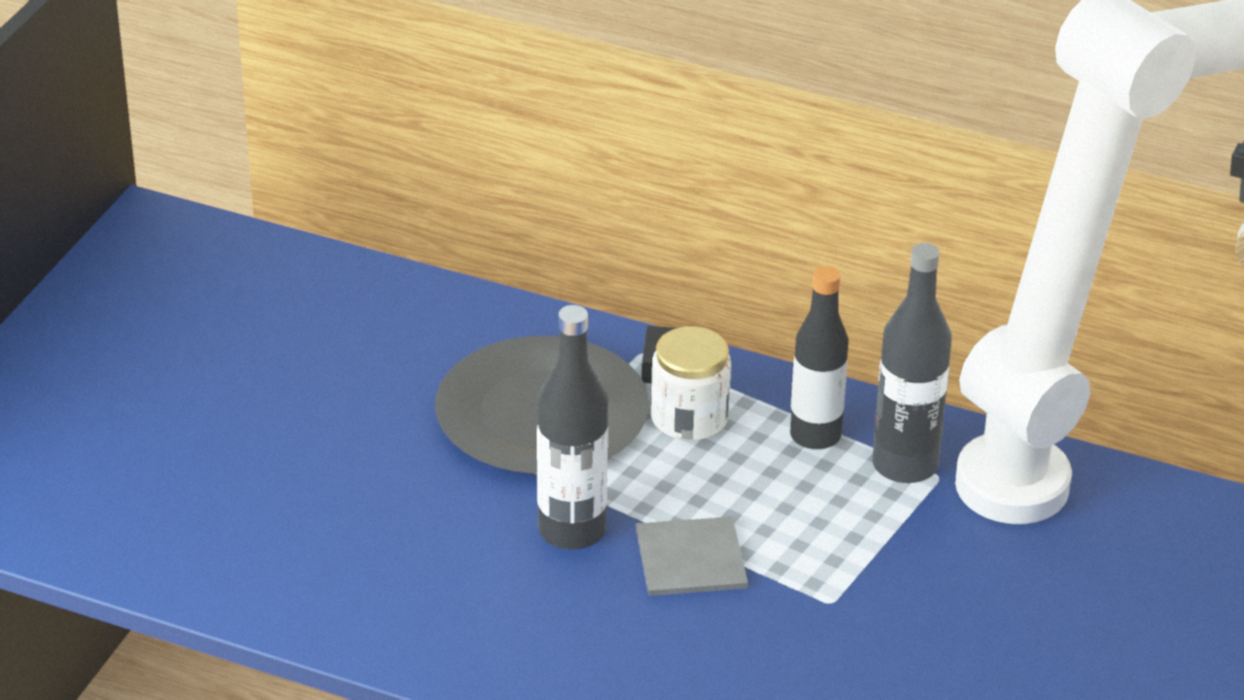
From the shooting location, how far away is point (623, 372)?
3551 mm

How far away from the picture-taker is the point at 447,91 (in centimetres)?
399.5

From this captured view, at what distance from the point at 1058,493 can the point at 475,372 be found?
69.5 cm

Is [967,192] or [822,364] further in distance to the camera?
[967,192]

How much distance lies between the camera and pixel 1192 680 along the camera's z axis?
3.190 m

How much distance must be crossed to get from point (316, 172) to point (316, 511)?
908 mm

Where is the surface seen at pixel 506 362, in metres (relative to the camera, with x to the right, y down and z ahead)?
(-0.136, 0.014, 3.568)

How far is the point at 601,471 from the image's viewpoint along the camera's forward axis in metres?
3.282

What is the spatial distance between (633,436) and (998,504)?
16.71 inches

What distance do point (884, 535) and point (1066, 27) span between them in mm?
613

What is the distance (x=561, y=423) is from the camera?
3221 millimetres

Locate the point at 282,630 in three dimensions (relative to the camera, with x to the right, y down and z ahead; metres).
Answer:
(-0.363, 0.299, 3.229)

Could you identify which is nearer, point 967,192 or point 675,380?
point 675,380

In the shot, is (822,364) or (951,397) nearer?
(822,364)

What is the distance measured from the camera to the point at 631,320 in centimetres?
365.0

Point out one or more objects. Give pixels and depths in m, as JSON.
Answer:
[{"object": "plate", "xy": [505, 400], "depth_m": 3.524}, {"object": "jar", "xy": [691, 383], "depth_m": 3.421}]

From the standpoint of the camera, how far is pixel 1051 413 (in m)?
3.289

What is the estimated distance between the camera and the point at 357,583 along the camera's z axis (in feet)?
10.783
